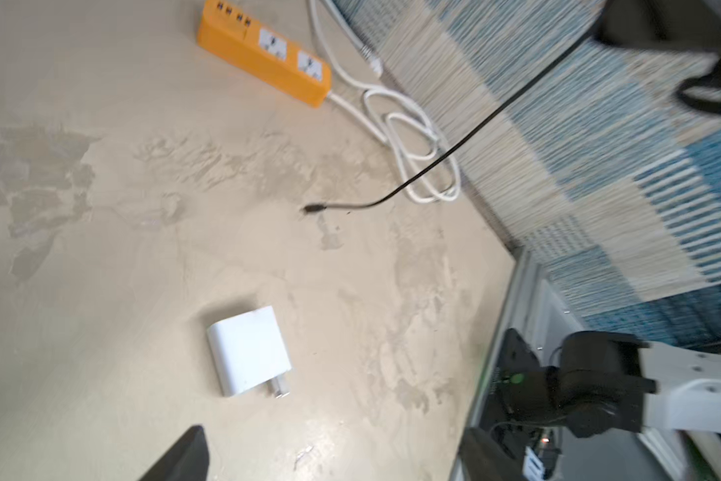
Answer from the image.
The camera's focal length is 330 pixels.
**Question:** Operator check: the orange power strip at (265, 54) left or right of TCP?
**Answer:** I'm going with left.

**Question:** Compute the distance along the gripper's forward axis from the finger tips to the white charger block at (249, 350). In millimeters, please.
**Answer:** 135 mm or so.

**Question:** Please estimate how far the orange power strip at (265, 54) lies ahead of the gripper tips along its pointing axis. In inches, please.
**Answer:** It's 15.0 in.

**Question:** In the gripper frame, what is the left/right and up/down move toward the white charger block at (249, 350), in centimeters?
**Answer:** Move 6.9 cm left and 8.8 cm down.

